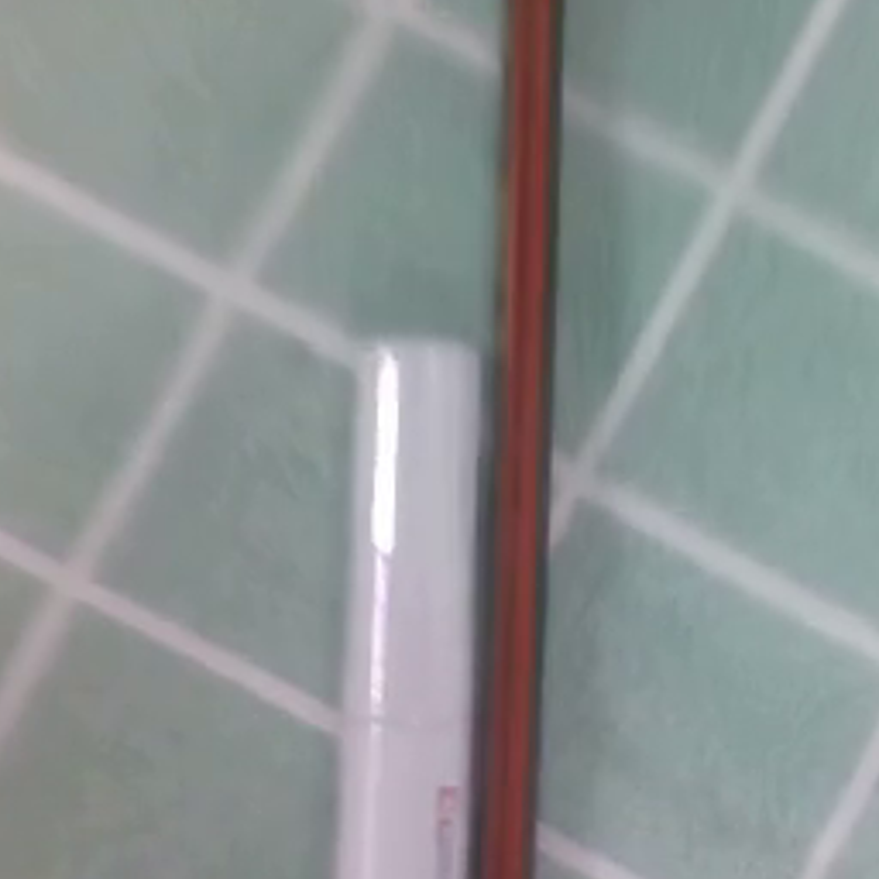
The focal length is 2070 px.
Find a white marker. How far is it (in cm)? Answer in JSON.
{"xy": [420, 403], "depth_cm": 26.7}
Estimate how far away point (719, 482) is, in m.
0.27
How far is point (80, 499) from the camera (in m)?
0.27
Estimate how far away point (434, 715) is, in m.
0.26
